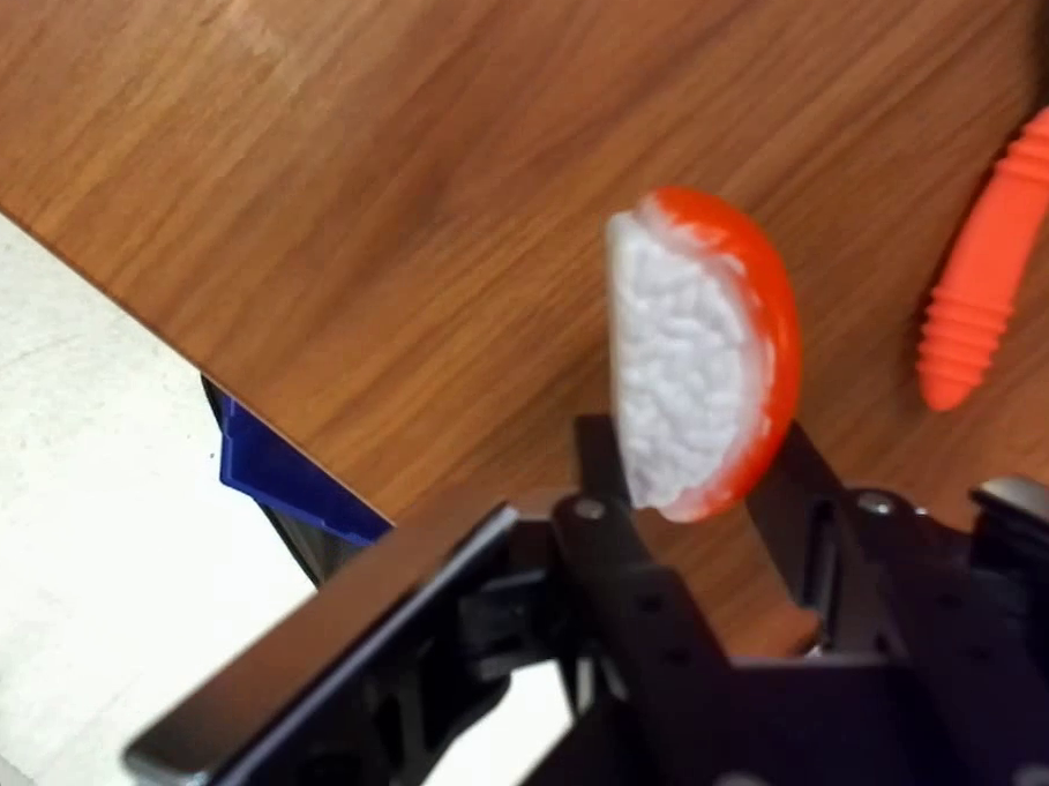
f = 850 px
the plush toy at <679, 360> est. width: 3.1 centimetres
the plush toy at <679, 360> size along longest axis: 5.6 centimetres
